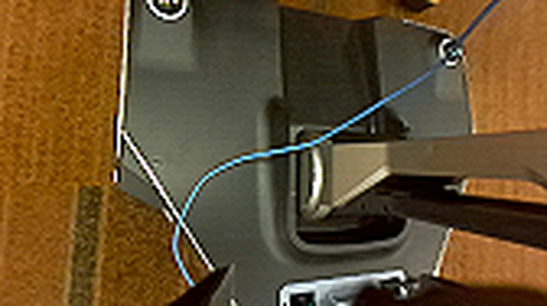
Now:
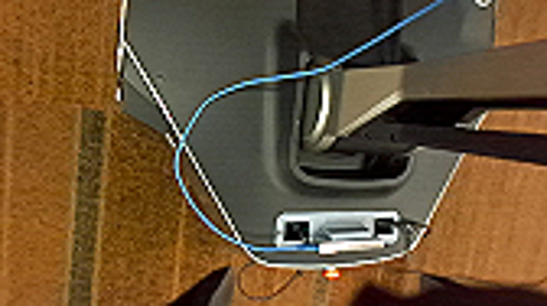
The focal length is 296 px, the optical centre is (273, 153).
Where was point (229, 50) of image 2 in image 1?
[222, 129]
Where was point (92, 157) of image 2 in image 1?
[89, 235]
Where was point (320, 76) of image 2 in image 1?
[309, 150]
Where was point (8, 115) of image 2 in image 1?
[5, 199]
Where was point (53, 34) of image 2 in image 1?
[53, 118]
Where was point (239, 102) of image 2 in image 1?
[234, 177]
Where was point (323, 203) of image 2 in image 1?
[326, 270]
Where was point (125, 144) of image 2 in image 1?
[122, 219]
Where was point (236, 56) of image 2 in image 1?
[228, 134]
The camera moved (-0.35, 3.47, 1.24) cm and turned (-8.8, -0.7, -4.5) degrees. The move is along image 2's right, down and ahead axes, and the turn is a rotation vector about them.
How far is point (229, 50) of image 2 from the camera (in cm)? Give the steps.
Same point in image 1: (222, 129)
Lens distortion: small
With the camera's turn undone = (222, 129) rotated by (8.8, 0.7, 4.5) degrees = (228, 78)
Shift in y = 78 - 50 = 28 px
Pixels from centre = 78 - 153 = -75 px
Depth = (focal length * move down - pixels from centre * move ahead) / shift = (296 * 3.47 - (-75) * 1.24) / 28 = (1027.12 - (-93)) / 28 = 1120.12 / 28 = 40.0 cm
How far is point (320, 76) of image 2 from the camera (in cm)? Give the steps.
Same point in image 1: (309, 150)
Lens distortion: small
With the camera's turn undone = (309, 150) rotated by (8.8, 0.7, 4.5) degrees = (315, 107)
Shift in y = 107 - 76 = 31 px
Pixels from centre = 107 - 153 = -46 px
Depth = (focal length * move down - pixels from centre * move ahead) / shift = (296 * 3.47 - (-46) * 1.24) / 31 = (1027.12 - (-57.04)) / 31 = 1084.16 / 31 = 35.0 cm
